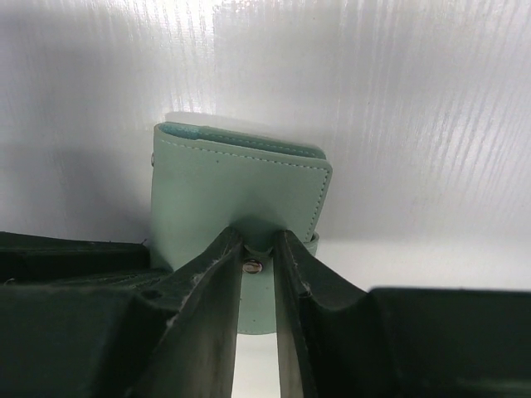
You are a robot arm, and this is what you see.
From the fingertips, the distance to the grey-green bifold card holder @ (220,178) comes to 0.033 metres.
